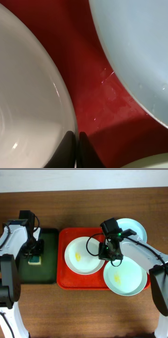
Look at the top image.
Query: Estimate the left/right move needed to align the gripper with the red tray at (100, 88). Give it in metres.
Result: right by 0.017 m
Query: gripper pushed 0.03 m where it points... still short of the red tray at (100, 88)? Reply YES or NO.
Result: NO
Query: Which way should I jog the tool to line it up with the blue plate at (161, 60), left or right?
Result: right
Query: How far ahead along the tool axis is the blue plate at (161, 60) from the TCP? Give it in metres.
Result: 0.008 m
